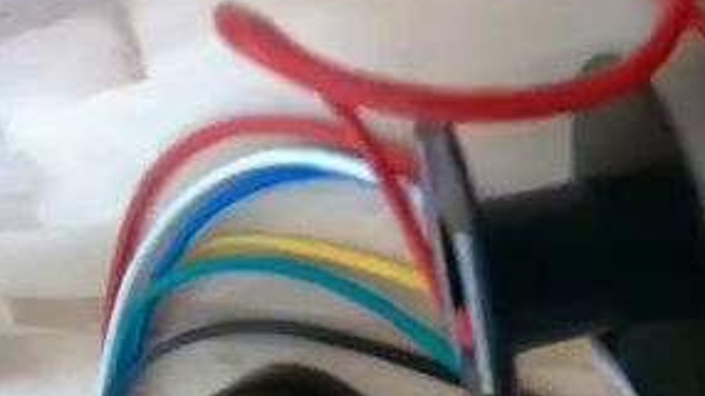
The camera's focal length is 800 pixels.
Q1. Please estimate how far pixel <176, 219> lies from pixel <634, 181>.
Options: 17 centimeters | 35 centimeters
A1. 17 centimeters

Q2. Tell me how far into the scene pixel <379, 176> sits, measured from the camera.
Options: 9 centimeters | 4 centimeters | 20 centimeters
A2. 20 centimeters

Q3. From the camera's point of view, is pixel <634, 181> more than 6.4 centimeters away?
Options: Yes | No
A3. Yes

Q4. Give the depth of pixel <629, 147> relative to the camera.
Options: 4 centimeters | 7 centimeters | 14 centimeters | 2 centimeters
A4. 14 centimeters

